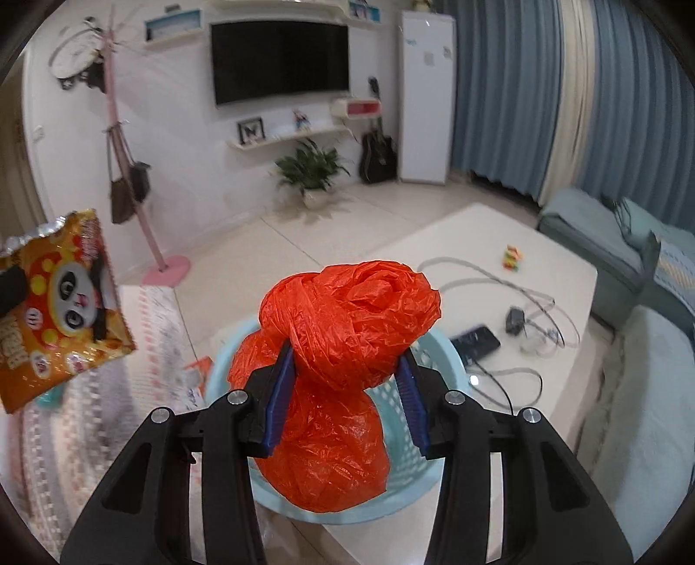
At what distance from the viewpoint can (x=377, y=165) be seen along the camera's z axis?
227.0 cm

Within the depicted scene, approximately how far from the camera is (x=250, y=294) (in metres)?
1.289

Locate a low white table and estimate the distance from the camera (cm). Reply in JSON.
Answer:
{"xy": [471, 246], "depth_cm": 86.4}

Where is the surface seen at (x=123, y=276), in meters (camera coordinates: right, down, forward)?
(-1.567, -0.041, 1.382)

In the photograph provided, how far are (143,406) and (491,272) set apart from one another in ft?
2.851

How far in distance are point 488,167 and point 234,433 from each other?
8.927 feet

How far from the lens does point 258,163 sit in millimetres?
1699

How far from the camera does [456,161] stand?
2.322 m

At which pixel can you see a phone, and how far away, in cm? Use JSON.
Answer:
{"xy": [475, 341], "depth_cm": 55.1}

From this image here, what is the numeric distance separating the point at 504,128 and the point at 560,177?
65.3cm

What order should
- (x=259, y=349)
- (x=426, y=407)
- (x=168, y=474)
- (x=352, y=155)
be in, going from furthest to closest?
(x=352, y=155), (x=259, y=349), (x=426, y=407), (x=168, y=474)

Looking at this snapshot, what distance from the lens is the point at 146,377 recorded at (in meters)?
0.177

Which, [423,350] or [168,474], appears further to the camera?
[423,350]

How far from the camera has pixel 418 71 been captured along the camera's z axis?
5.471 feet

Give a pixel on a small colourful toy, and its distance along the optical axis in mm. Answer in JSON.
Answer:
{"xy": [512, 257], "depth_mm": 746}

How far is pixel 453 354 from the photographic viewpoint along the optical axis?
257mm

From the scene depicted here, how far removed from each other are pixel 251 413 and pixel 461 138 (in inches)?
109.14

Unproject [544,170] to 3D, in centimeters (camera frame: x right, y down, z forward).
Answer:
(166.2, -94.7, 165.9)

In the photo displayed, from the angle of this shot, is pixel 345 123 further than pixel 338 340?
Yes

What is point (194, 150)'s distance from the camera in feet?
4.444
